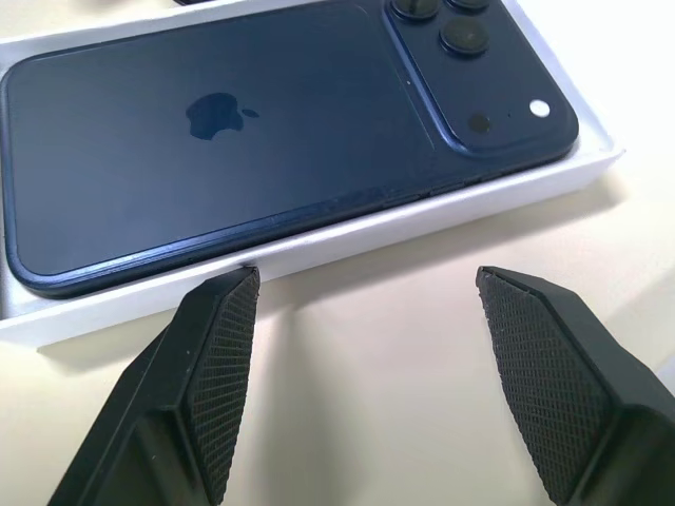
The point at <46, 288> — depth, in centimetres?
9.2
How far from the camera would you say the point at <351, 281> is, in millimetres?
114
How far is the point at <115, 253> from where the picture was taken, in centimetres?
9.5
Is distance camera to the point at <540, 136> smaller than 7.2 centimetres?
no
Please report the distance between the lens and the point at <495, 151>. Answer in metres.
0.114
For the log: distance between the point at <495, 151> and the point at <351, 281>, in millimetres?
53
